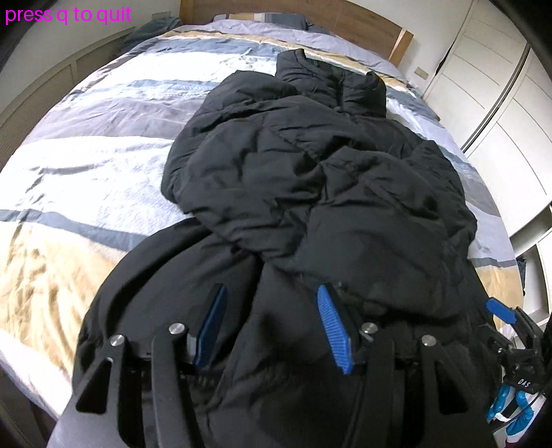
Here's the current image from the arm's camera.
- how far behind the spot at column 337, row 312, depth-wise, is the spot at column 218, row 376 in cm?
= 2.9
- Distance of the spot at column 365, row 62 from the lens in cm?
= 98.3
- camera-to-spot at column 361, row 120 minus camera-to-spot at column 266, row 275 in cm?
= 20.4
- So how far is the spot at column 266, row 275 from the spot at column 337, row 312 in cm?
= 7.4
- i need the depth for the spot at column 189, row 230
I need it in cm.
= 16.4
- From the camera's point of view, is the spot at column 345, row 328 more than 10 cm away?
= No
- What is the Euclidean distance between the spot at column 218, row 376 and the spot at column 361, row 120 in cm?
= 45.1
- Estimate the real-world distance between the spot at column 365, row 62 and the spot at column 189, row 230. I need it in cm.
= 155.1
